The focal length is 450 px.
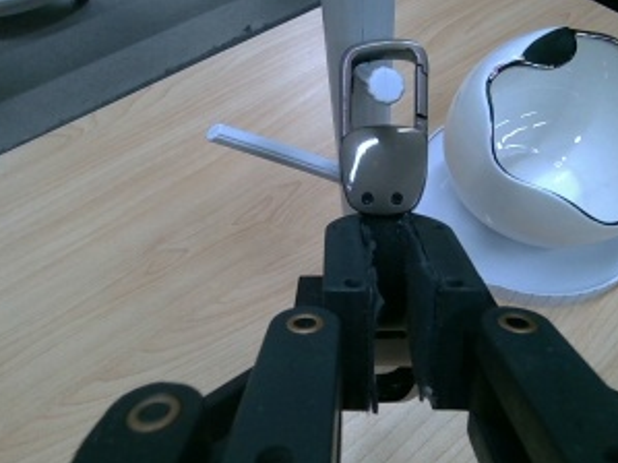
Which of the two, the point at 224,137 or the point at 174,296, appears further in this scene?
the point at 174,296

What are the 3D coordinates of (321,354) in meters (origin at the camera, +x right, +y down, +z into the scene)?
(0.002, 0.018, 0.066)

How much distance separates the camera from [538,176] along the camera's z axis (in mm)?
310

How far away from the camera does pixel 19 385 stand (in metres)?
0.29

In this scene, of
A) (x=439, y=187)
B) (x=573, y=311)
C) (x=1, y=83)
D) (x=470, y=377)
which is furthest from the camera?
(x=1, y=83)

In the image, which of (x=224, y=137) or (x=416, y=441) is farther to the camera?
(x=416, y=441)

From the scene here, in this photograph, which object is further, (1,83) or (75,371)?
(1,83)

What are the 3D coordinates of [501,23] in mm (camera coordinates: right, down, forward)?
(197, -213, 444)

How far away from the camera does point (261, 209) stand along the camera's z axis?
343mm

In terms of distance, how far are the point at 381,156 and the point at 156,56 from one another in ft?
5.13

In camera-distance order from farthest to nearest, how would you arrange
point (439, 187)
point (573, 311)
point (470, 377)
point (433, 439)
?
point (439, 187) → point (573, 311) → point (433, 439) → point (470, 377)

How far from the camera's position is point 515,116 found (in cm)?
30.1

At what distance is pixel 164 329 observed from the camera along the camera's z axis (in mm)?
297

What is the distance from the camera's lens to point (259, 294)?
11.99 inches

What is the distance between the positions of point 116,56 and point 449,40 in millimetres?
1367

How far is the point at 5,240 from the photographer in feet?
1.15

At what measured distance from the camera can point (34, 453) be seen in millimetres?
264

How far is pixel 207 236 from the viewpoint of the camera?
0.33 metres

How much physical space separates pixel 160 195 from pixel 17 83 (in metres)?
1.43

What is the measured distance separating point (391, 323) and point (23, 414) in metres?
0.27

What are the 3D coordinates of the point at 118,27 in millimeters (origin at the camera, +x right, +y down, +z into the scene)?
(-659, -709, 1593)

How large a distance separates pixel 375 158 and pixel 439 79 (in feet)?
1.09

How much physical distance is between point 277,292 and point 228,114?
0.600ft
